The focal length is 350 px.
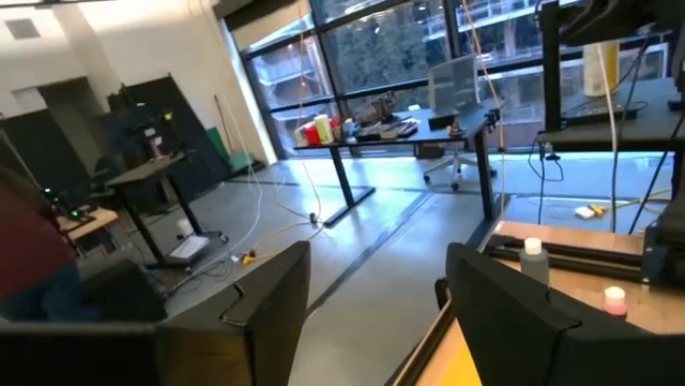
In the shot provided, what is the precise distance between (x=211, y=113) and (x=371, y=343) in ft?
13.924

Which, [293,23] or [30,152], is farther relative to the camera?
[293,23]

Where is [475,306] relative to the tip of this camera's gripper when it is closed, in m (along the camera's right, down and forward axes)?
(0.023, 0.008, -0.023)

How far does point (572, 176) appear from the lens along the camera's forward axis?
280.3 centimetres

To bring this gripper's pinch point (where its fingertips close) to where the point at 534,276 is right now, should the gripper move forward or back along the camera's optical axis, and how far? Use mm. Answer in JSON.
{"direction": "forward", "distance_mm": 560}

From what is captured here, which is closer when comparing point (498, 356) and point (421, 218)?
point (498, 356)

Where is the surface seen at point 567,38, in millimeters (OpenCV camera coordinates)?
(316, -225, 488)

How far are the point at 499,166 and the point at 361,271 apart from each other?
1.766m

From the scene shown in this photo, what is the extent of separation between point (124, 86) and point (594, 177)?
4960mm

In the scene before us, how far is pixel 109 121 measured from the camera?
2726 mm

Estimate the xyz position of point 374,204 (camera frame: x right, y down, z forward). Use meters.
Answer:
(0.277, 0.074, 3.397)

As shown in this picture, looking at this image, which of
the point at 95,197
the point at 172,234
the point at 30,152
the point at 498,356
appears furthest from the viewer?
the point at 172,234

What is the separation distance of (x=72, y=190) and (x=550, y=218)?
358.7cm

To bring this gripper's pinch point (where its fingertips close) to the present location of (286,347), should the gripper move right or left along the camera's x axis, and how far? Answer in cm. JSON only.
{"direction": "left", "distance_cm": 2.4}

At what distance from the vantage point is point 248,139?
532.4cm

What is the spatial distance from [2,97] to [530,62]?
17.194 ft

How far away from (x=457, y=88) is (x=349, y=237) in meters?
1.481

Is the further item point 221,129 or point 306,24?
point 221,129

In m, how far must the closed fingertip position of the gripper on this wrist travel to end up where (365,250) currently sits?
2.621

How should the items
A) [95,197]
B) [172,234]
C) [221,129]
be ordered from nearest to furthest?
[95,197] → [172,234] → [221,129]

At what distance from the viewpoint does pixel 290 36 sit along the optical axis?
4.471m

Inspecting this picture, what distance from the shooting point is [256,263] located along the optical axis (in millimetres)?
2947

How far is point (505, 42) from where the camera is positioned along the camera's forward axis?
10.137ft

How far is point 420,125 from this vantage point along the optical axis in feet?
7.887

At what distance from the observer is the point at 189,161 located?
3137 mm

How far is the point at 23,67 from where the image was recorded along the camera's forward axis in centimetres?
368.8

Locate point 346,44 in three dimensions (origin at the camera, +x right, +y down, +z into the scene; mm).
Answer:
(6, -1808, 4112)
